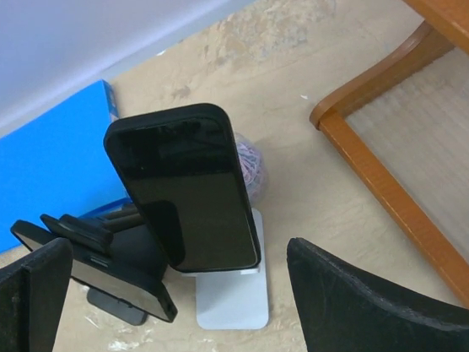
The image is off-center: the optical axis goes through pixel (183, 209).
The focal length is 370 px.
Q: I need the 3D location of the phone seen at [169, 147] in the camera's coordinate frame (x right, y down, z forward). What is it in centimetres?
A: (-0.8, -3.5, 20.9)
